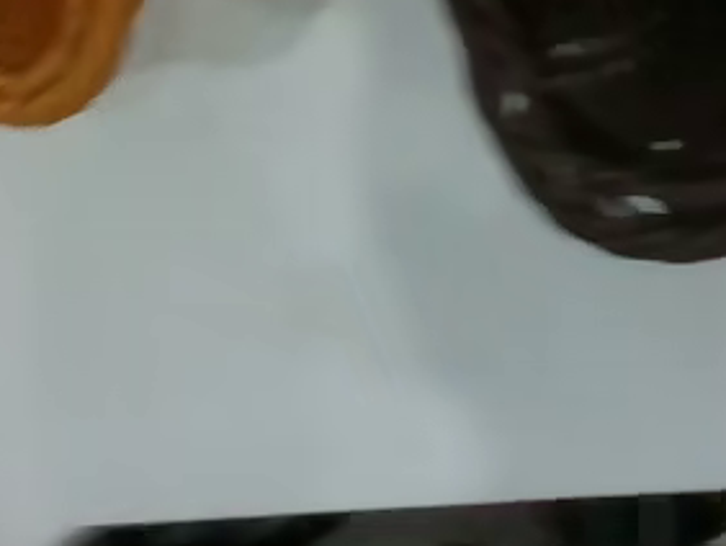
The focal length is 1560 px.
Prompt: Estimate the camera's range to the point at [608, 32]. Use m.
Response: 0.323 metres or so.

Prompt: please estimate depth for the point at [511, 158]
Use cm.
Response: Roughly 31.2 centimetres.

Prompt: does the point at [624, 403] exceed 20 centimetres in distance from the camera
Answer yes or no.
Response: Yes

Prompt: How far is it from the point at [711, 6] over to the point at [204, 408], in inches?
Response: Looks like 8.9 inches.

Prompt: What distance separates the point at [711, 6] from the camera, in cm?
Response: The camera is 33.9 centimetres from the point at [711, 6].

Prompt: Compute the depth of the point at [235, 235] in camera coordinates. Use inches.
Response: I'd say 18.6 inches.

